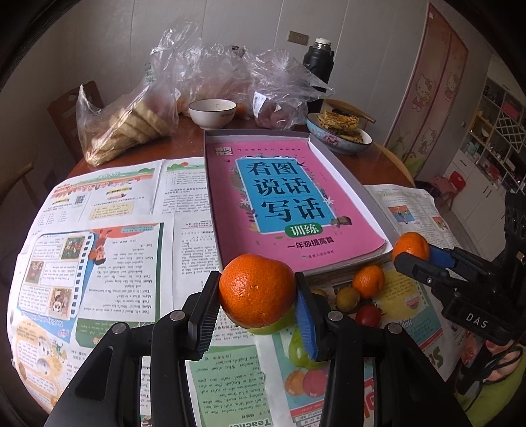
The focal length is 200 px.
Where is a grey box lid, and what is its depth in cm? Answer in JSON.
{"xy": [346, 179], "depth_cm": 31.7}
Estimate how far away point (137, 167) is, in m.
0.309
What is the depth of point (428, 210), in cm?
36.5
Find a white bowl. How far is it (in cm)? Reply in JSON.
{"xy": [212, 113], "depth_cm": 38.1}
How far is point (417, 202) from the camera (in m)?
0.372
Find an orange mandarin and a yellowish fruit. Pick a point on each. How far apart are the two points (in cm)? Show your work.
Orange mandarin: pixel (256, 290), depth ≈ 9.5 cm
Yellowish fruit: pixel (347, 299), depth ≈ 18.0 cm
Gap in the image plane ≈ 9.9 cm
Depth gap = 18.0 - 9.5 = 8.5 cm
Total distance = sqrt(gap in the image plane^2 + depth gap^2) = sqrt(9.9^2 + 8.5^2) = 13.0 cm
